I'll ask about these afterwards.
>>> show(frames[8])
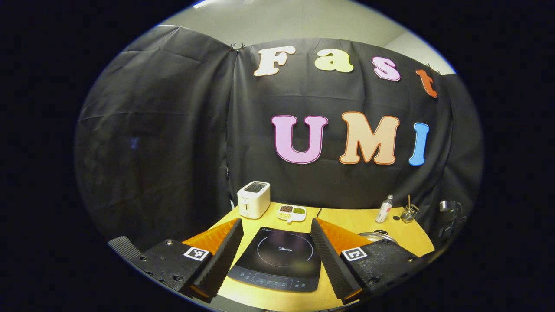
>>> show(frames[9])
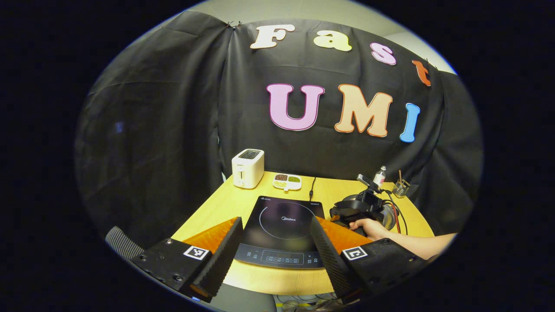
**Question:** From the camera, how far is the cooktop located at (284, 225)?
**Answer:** approximately 41 cm

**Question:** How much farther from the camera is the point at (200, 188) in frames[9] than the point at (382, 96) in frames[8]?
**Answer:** 22 cm

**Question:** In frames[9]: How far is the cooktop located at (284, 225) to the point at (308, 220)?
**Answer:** approximately 9 cm

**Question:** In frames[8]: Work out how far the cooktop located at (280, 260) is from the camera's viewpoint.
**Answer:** approximately 34 cm

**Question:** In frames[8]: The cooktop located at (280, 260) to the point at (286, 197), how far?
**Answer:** approximately 49 cm

